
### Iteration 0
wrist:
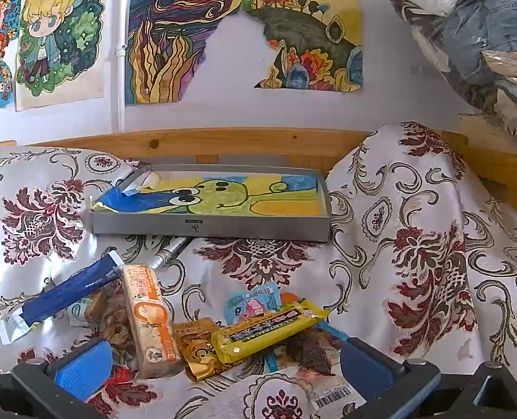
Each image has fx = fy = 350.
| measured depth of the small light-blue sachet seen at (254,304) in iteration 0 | 37.6 centimetres |
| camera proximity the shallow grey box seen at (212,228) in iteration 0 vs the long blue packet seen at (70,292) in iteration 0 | the long blue packet |

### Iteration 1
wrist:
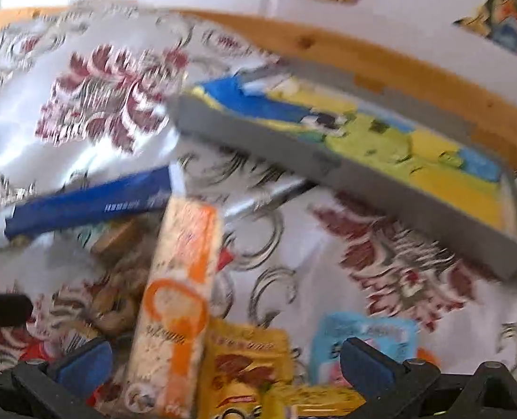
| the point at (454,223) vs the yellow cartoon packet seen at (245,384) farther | the point at (454,223) |
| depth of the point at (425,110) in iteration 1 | 45.7 centimetres |

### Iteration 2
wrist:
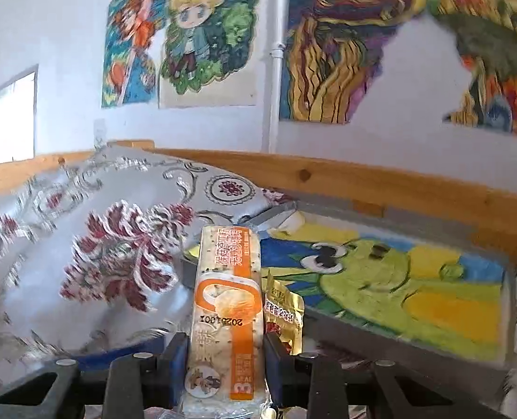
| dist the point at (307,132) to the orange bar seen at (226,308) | 52.5 centimetres |
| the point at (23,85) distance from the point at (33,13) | 32.5 centimetres |
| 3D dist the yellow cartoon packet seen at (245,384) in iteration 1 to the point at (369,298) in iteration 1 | 10.7 centimetres |

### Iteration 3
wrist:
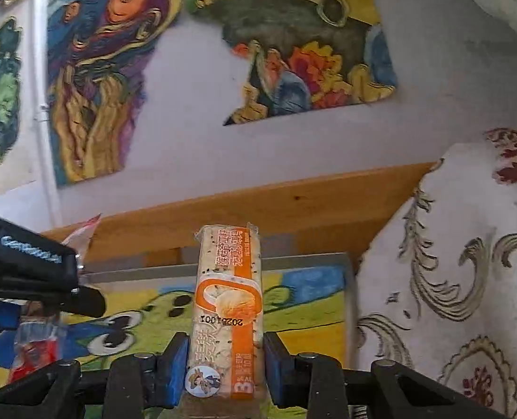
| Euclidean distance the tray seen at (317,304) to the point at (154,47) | 41.6 centimetres |
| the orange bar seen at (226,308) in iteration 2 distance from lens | 13.5 centimetres |

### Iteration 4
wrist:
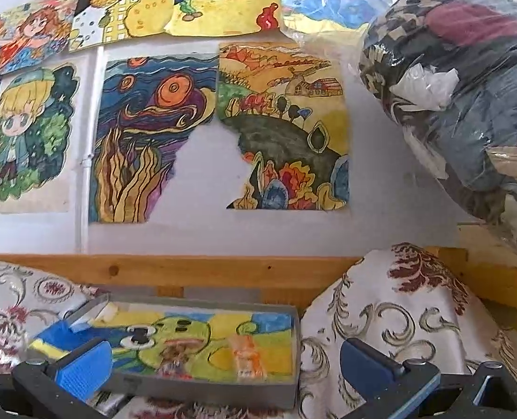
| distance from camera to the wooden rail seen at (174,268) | 61.0 centimetres |
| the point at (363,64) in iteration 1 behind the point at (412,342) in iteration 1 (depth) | 28.3 centimetres |

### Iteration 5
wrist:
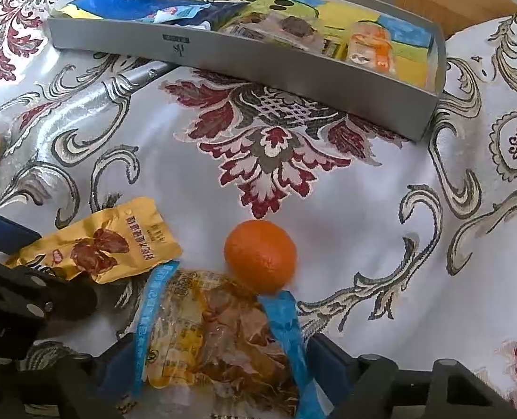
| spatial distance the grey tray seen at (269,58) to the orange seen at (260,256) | 13.3 centimetres |
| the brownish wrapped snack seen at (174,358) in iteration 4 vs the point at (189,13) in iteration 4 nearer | the brownish wrapped snack seen at (174,358) in iteration 4 |
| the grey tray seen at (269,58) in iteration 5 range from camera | 21.9 centimetres |
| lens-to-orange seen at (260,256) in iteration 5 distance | 16.9 centimetres |
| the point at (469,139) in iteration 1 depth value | 42.6 centimetres |
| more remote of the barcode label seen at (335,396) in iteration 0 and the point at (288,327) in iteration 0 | the point at (288,327) in iteration 0 |
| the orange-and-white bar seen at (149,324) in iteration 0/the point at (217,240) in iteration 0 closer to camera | the orange-and-white bar seen at (149,324) in iteration 0 |
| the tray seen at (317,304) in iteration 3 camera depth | 33.1 centimetres |
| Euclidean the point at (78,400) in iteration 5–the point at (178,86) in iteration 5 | 22.0 centimetres |
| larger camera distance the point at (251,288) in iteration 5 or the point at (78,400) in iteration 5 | the point at (251,288) in iteration 5 |
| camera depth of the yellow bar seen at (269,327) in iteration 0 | 31.4 centimetres |
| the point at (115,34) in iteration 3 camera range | 47.5 centimetres |
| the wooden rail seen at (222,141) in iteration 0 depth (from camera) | 70.4 centimetres |
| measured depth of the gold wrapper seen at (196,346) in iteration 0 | 31.7 centimetres |
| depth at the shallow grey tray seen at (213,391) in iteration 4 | 33.7 centimetres |
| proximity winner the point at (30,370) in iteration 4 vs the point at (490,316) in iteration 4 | the point at (30,370) in iteration 4 |
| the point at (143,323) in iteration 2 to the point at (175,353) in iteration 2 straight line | 29.5 centimetres |
